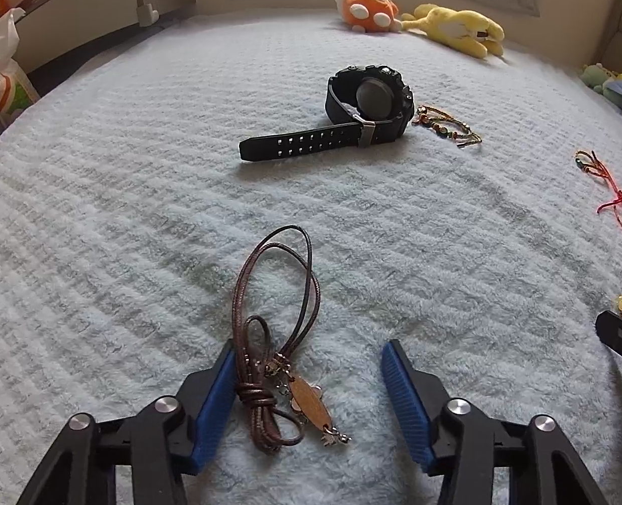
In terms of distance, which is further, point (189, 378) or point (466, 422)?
point (189, 378)

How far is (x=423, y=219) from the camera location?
0.160m

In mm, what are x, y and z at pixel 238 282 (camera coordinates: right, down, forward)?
(-31, 13, 129)

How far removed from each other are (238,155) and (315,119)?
0.237 ft

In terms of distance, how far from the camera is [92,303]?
125 mm

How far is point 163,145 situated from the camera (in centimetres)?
21.2

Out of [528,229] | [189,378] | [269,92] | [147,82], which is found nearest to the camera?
[189,378]

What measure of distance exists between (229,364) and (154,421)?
39 mm

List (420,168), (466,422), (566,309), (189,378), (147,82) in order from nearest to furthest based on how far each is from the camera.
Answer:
(466,422) → (189,378) → (566,309) → (420,168) → (147,82)

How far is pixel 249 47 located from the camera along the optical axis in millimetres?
401

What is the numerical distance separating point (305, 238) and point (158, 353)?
8.6 cm

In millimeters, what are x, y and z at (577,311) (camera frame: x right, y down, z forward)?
(146, 30, 120)

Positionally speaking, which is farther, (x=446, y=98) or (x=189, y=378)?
(x=446, y=98)

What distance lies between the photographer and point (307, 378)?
0.348 ft

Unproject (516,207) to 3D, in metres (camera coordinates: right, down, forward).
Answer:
(0.134, -0.031, 0.169)

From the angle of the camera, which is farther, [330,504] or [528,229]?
[528,229]

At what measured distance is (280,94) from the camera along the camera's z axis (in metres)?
0.262

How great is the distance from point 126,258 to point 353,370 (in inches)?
4.94

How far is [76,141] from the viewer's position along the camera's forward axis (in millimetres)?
235

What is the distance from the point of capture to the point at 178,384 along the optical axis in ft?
0.338

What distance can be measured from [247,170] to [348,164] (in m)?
0.064

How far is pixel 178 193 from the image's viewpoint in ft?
0.566

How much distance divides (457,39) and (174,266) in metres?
0.672
